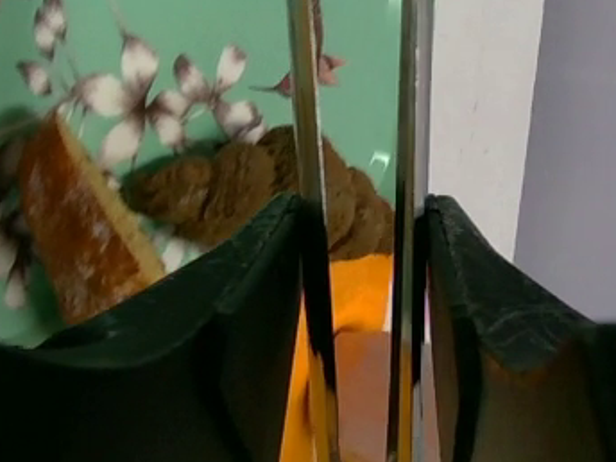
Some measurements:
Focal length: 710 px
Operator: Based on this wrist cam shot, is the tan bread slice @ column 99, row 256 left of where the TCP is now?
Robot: Yep
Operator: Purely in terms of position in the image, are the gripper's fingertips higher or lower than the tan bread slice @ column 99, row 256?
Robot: Higher.
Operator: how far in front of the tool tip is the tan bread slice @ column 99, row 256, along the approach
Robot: About 2.1 cm.
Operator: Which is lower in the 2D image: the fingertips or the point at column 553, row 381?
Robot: The point at column 553, row 381.
